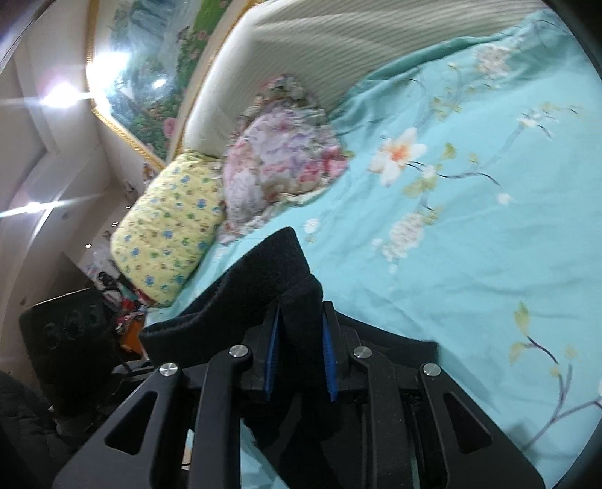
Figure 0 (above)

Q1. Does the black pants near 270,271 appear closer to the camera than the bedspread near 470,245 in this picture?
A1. yes

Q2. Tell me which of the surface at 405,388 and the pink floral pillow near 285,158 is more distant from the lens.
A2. the pink floral pillow near 285,158

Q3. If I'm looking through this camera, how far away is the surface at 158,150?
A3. about 1.255 m

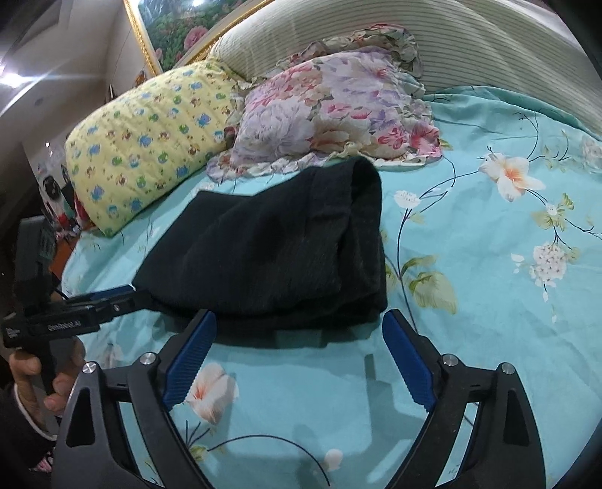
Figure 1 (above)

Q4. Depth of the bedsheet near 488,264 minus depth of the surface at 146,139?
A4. about -0.262 m

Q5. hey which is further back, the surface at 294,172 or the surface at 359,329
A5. the surface at 294,172

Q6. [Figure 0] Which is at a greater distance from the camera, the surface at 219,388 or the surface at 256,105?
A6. the surface at 256,105

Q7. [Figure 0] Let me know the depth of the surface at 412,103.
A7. about 0.287 m

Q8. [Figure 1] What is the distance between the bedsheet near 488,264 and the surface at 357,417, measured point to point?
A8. about 0.160 m

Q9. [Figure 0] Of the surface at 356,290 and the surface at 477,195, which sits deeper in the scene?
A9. the surface at 356,290

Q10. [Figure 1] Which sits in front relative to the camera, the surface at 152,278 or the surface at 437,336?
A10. the surface at 437,336

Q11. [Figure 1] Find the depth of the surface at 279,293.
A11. about 0.140 m

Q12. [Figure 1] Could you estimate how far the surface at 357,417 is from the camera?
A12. about 0.113 m

